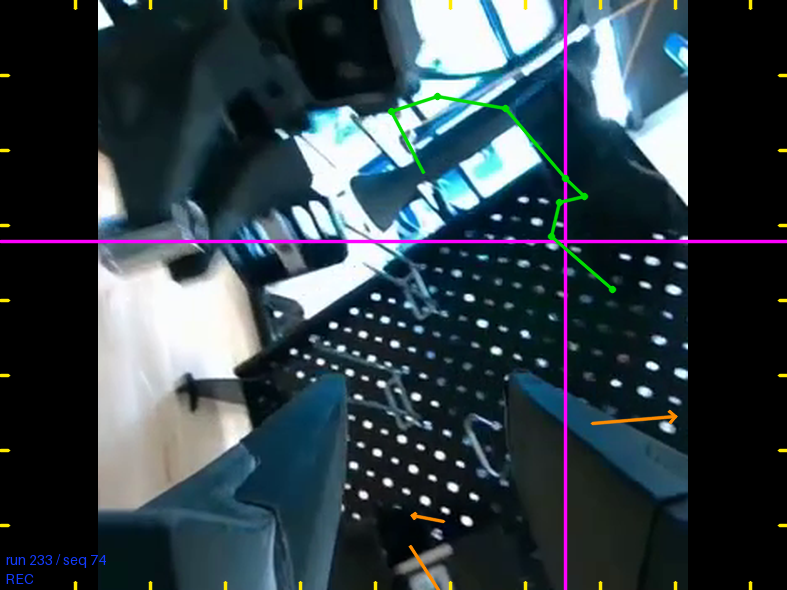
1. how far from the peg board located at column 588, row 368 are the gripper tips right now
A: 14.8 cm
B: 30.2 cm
B
